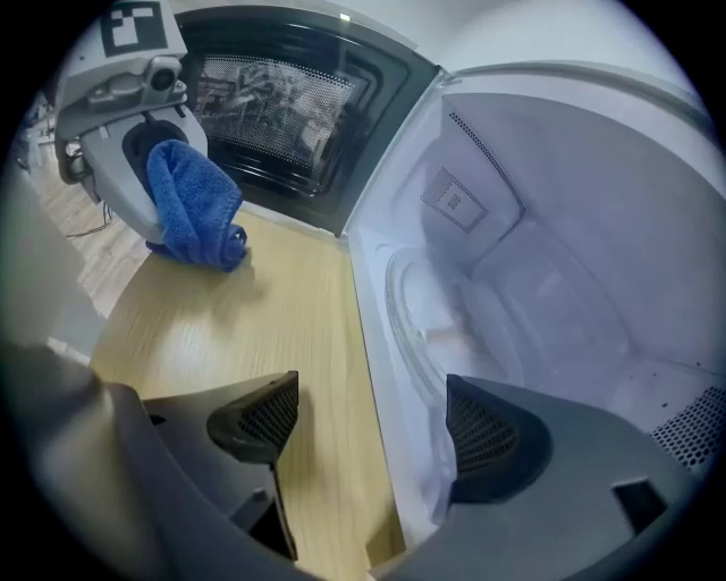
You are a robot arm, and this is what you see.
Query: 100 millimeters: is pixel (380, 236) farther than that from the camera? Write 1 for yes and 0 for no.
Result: 1
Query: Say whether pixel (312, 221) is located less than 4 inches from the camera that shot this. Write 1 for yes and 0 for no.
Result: 0
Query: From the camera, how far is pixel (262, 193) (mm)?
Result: It's roughly 186 millimeters from the lens.
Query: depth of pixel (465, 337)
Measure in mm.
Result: 169 millimeters or so.
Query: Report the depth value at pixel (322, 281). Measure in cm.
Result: 19.3 centimeters, roughly.
